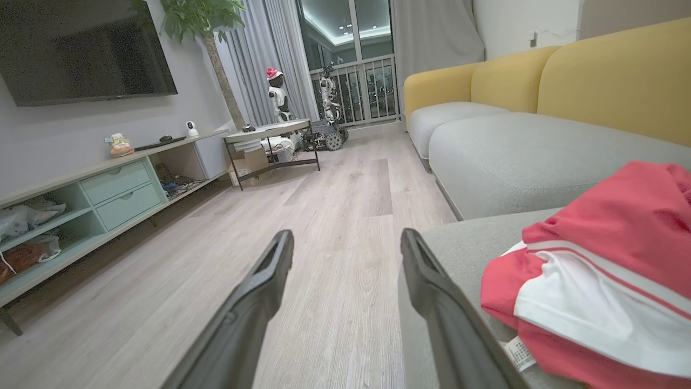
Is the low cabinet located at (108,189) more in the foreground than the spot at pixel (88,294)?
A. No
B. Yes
A.
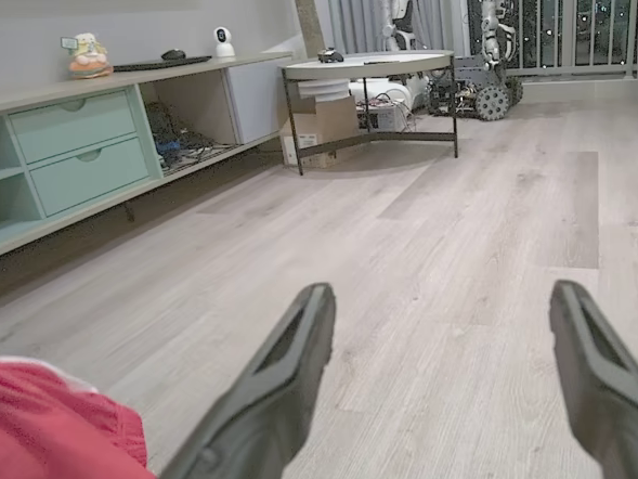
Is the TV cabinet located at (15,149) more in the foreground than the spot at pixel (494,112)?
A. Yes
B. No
A.
